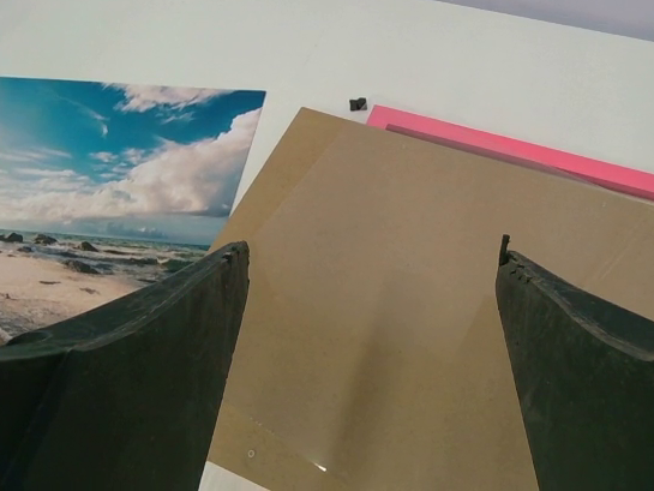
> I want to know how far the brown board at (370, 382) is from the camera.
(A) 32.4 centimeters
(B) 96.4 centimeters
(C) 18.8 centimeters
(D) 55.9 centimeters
(A) 32.4 centimeters
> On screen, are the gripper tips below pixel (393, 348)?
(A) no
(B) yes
(A) no
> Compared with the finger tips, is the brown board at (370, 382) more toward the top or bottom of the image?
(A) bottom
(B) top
(A) bottom
